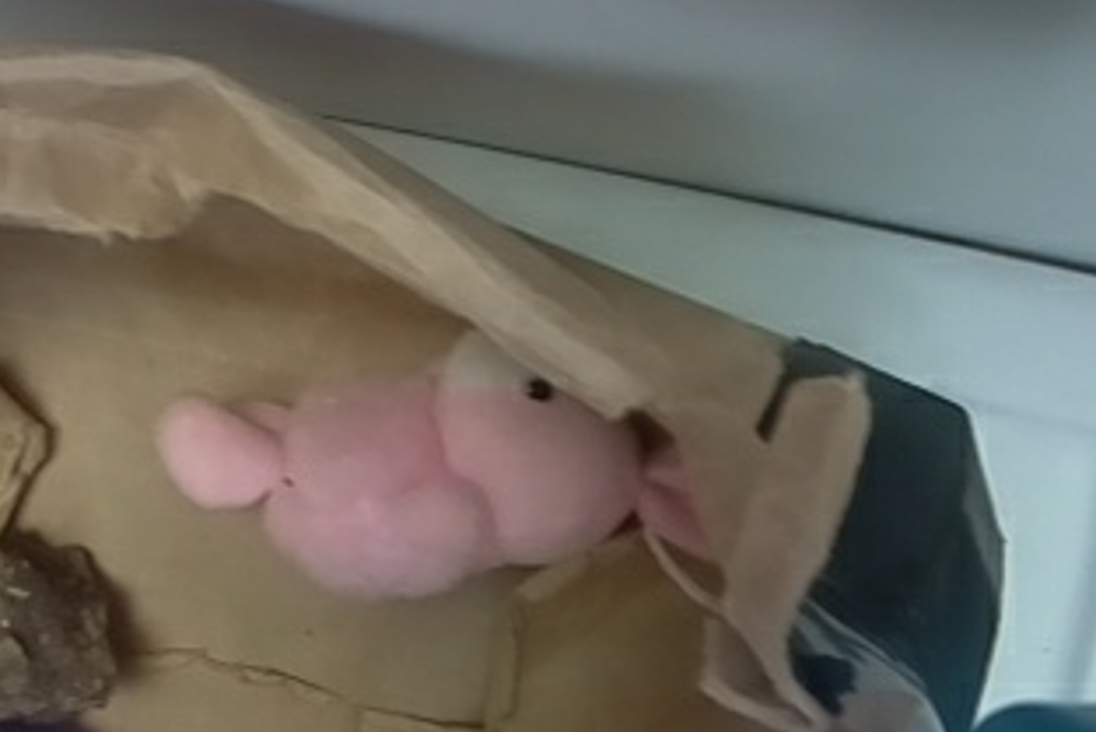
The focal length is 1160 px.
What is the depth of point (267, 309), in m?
0.207
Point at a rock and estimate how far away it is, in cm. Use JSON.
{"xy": [12, 604], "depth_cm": 20.5}
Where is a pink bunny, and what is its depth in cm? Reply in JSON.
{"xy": [400, 488], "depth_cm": 17.9}
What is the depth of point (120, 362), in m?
0.212
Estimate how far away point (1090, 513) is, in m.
0.201
